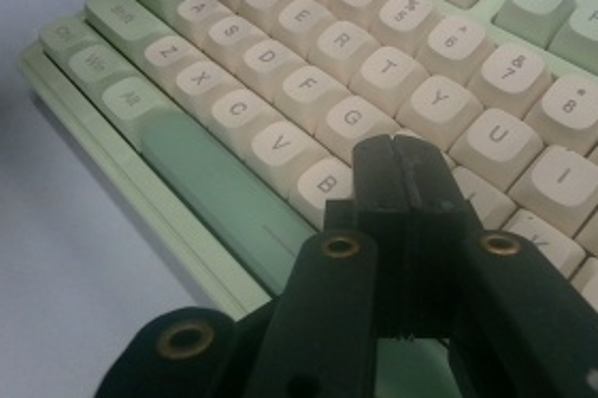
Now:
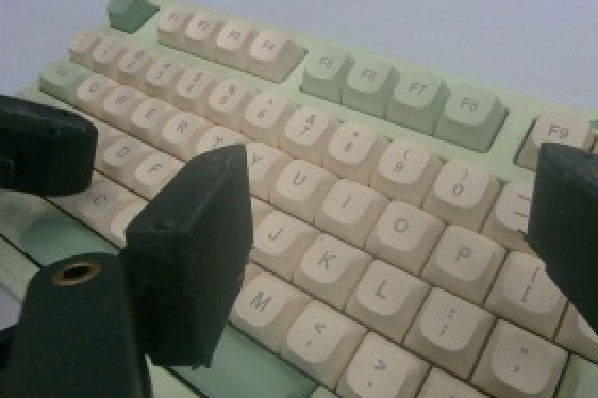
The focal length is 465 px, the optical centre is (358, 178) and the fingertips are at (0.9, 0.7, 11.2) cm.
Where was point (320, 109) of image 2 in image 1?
[528, 51]
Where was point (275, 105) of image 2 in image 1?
[470, 35]
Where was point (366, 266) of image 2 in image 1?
[578, 266]
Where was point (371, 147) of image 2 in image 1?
out of view
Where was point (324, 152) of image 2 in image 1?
[533, 106]
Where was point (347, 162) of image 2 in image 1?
[567, 126]
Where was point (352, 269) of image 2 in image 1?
[569, 265]
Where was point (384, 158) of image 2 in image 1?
out of view
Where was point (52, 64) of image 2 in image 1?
out of view
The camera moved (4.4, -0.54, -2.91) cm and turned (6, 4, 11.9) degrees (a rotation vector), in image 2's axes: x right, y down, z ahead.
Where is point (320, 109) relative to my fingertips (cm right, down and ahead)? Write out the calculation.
Match in image 1: (528, 51)
Lens distortion: small
Corrected for the turn = (528, 51) rotated by (-6, -4, -11.9) degrees = (465, 76)
Parallax in x = 465 - 320 = 145 px
Pixels from centre = 465 - 358 = 107 px
Depth = (focal length * move right - pixels from centre * move ahead) / parallax = (465 * 4.4 - 107 * (-2.91)) / 145 = (2046 - (-311.37)) / 145 = 2357.37 / 145 = 16.3 cm
Right of the camera = (x - centre x) * depth / focal length = (320 - 358) * 16.3 / 465 = -1.3 cm
Down from the camera = (y - centre y) * depth / focal length = (109 - 178) * 16.3 / 465 = -2.4 cm
From the fingertips = (right, down, depth) - fingertips = (-1.3, -2.4, 16.3) - (0.9, 0.7, 11.2) = (-2.2, -3.1, 5.1) cm
Between the fingers? no
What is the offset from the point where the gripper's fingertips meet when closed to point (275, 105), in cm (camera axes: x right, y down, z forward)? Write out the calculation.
Match in image 1: (470, 35)
Lens distortion: small
Corrected for the turn = (470, 35) rotated by (-6, -4, -11.9) degrees = (408, 72)
Parallax in x = 408 - 275 = 133 px
Pixels from centre = 408 - 358 = 50 px
Depth = (focal length * move right - pixels from centre * move ahead) / parallax = (465 * 4.4 - 50 * (-2.91)) / 133 = (2046 - (-145.5)) / 133 = 2191.5 / 133 = 16.5 cm
Right of the camera = (x - centre x) * depth / focal length = (275 - 358) * 16.5 / 465 = -2.9 cm
Down from the camera = (y - centre y) * depth / focal length = (105 - 178) * 16.5 / 465 = -2.6 cm
From the fingertips = (right, down, depth) - fingertips = (-2.9, -2.6, 16.5) - (0.9, 0.7, 11.2) = (-3.8, -3.3, 5.3) cm
Between the fingers? no
